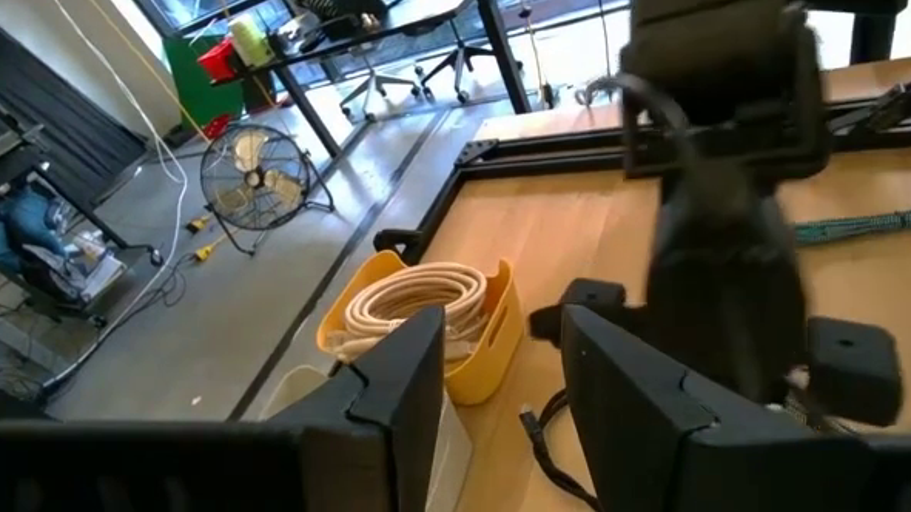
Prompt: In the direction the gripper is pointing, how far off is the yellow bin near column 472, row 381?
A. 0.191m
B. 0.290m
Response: B.

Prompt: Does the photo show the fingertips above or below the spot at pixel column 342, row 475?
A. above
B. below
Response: A.

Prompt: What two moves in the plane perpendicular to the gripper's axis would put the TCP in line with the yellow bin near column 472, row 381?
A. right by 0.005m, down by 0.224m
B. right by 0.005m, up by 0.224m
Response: A.

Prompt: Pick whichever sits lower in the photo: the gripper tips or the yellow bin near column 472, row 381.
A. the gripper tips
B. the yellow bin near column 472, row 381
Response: B.

